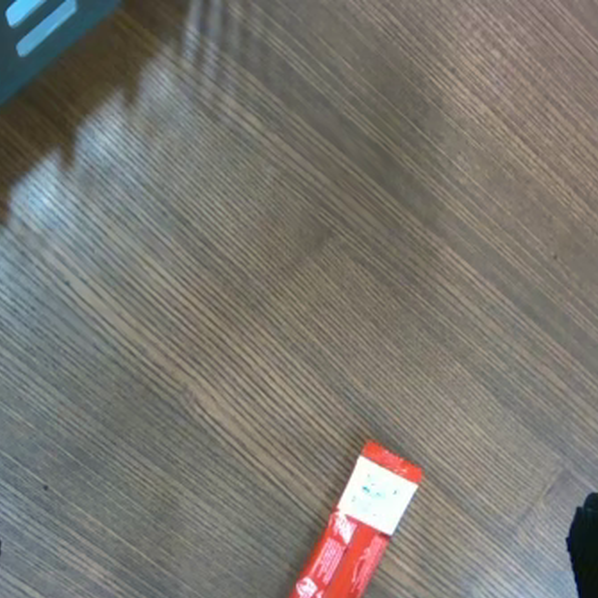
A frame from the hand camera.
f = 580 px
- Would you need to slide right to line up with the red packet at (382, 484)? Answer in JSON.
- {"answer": true}
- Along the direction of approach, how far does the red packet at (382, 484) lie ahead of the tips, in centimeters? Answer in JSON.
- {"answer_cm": 12.7}
